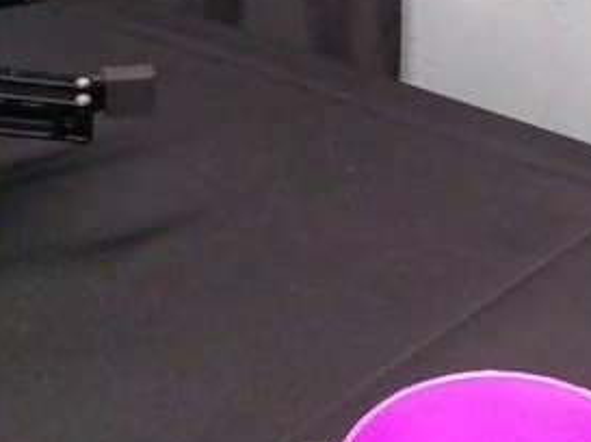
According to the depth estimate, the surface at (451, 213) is 41.1 cm from the camera.
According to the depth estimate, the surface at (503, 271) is 36.2 cm from the camera.
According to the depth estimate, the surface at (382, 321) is 33.7 cm from the camera.
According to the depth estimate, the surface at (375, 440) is 17.2 cm from the camera.
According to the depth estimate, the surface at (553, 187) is 42.8 cm from the camera.
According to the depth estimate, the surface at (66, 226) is 42.4 cm from the camera.
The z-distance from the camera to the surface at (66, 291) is 37.4 cm.
